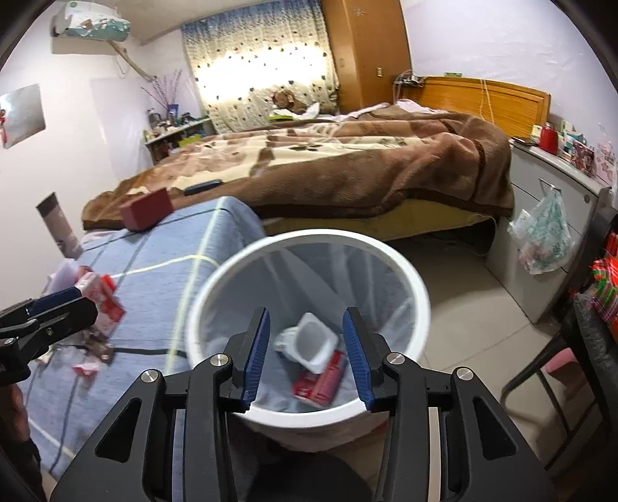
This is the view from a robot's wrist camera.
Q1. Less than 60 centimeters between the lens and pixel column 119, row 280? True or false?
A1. True

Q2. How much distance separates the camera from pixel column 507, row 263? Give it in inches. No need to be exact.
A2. 26 inches

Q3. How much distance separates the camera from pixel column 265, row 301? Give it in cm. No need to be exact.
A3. 32 centimeters

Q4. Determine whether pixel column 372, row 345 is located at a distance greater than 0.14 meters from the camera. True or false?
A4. False

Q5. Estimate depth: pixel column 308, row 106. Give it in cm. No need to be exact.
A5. 223 centimeters

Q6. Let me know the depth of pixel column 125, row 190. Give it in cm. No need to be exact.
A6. 83 centimeters

